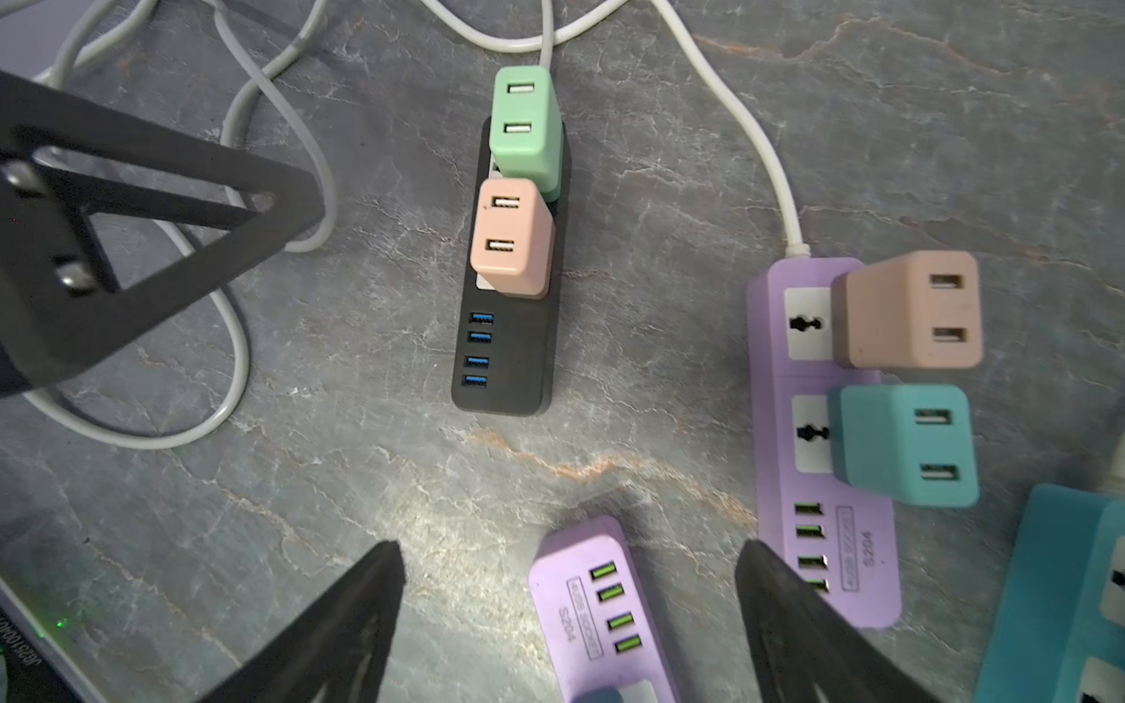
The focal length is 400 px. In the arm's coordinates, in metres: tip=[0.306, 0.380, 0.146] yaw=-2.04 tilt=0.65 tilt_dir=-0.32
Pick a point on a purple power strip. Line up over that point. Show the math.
Purple power strip: pixel (583, 548)
Spot straight below the gripper: (589, 477)
Offset right in the image ≈ -0.002 m
Offset up in the image ≈ -0.026 m
Image right, in the arm's axes = (cos(yaw), sin(yaw)) = (cos(-2.04), sin(-2.04)) = (-0.452, -0.892)
Image up, in the arm's axes = (-sin(yaw), cos(yaw)) = (0.892, -0.452)
Move = offset right × image right + offset up × image up = -0.002 × (-0.452, -0.892) + (-0.026) × (0.892, -0.452) = (-0.022, 0.014) m
Target = tip + move = (0.306, 0.380) + (-0.022, 0.014) = (0.284, 0.394) m
Length of the move = √((-0.022)² + 0.014²) = 0.026 m
Lined up before moving (within 0.02 m)? 0.026 ≥ 0.02, so no
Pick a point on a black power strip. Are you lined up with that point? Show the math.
Black power strip: pixel (505, 328)
Spot straight below the gripper: (589, 477)
Offset right in the image ≈ -0.042 m
Offset up in the image ≈ 0.075 m
Image right, in the arm's axes = (cos(yaw), sin(yaw)) = (cos(-2.04), sin(-2.04)) = (-0.452, -0.892)
Image up, in the arm's axes = (-sin(yaw), cos(yaw)) = (0.892, -0.452)
Move = offset right × image right + offset up × image up = -0.042 × (-0.452, -0.892) + 0.075 × (0.892, -0.452) = (0.086, 0.004) m
Target = tip + move = (0.306, 0.380) + (0.086, 0.004) = (0.392, 0.384) m
Length of the move = √(0.086² + 0.004²) = 0.086 m
Lined up (within 0.02 m)? 0.086 ≥ 0.02, so no
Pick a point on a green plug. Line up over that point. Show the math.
Green plug: pixel (525, 135)
Spot straight below the gripper: (589, 477)
Offset right in the image ≈ -0.022 m
Offset up in the image ≈ 0.146 m
Image right, in the arm's axes = (cos(yaw), sin(yaw)) = (cos(-2.04), sin(-2.04)) = (-0.452, -0.892)
Image up, in the arm's axes = (-sin(yaw), cos(yaw)) = (0.892, -0.452)
Move = offset right × image right + offset up × image up = -0.022 × (-0.452, -0.892) + 0.146 × (0.892, -0.452) = (0.140, -0.046) m
Target = tip + move = (0.306, 0.380) + (0.140, -0.046) = (0.446, 0.334) m
Length of the move = √(0.140² + (-0.046)²) = 0.147 m
Lined up before moving (within 0.02 m)? 0.147 ≥ 0.02, so no
